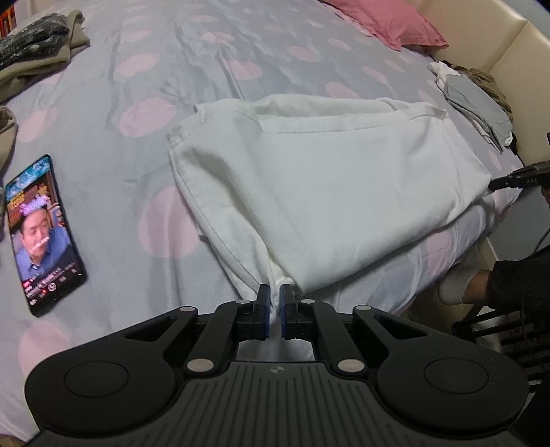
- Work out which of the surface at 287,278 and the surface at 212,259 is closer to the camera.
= surface at 287,278
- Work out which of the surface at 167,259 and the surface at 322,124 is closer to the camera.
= surface at 167,259
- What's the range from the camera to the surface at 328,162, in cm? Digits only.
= 25.3
